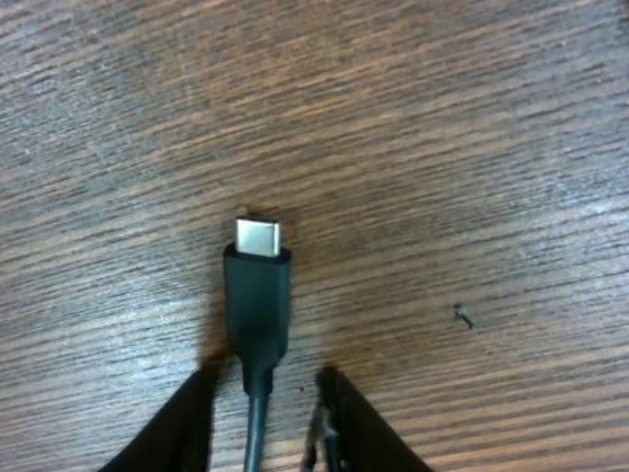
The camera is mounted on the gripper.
**Is the spot at pixel (x=400, y=59) more than 45 mm from where the picture was taken?**
yes

**How far is the spot at pixel (x=342, y=424) from me, looking through this camera, in millimetres?**
73 mm

**What distance is the spot at pixel (x=29, y=447) from the camera at, in millimetres?**
104 mm

**How far into the scene is the spot at pixel (x=375, y=227), counting from the camera, in millimetres?**
80 mm

**Compute the depth of the spot at pixel (x=95, y=185) in camera coordinates. Report lengths in millimetres.**
73 mm

